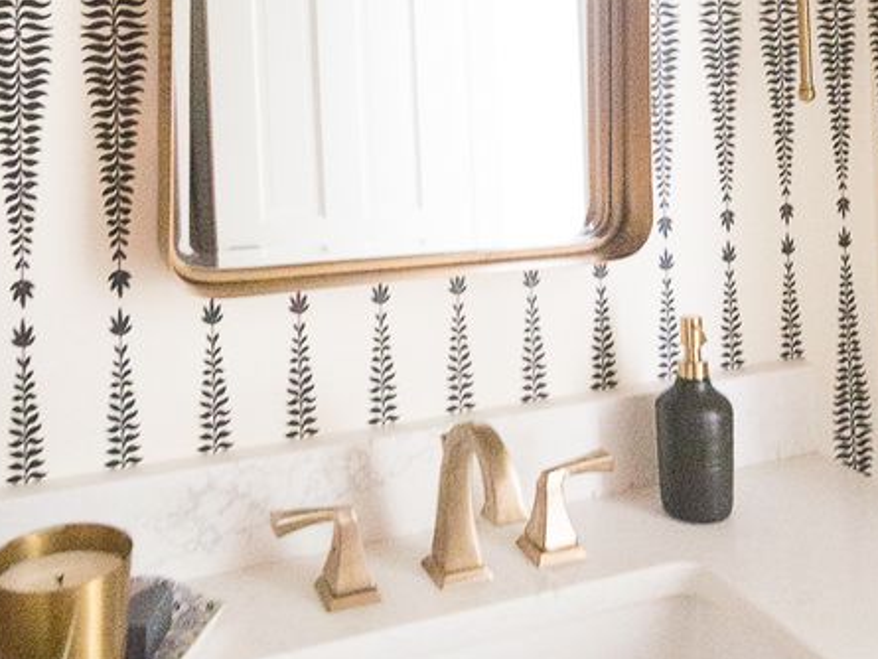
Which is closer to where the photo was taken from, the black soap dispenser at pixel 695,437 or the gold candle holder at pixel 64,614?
The gold candle holder, I think.
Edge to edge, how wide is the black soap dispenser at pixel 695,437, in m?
About 0.07 m.
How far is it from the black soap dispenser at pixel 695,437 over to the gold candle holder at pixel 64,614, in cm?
That's roughly 54 cm.
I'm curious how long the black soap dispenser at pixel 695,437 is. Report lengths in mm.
Somewhere around 174 mm.
